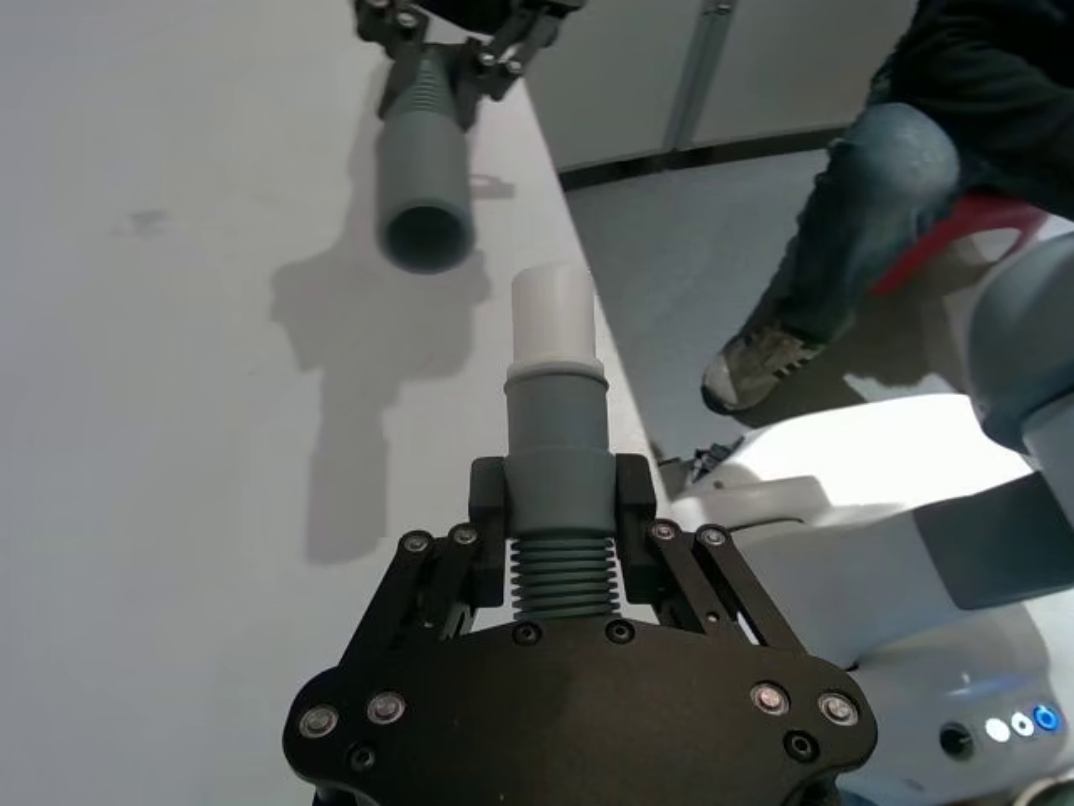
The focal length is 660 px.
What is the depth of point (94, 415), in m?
0.27
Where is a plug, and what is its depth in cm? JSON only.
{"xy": [554, 313], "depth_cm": 17.7}
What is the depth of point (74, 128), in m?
0.33
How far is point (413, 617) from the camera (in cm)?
14.4
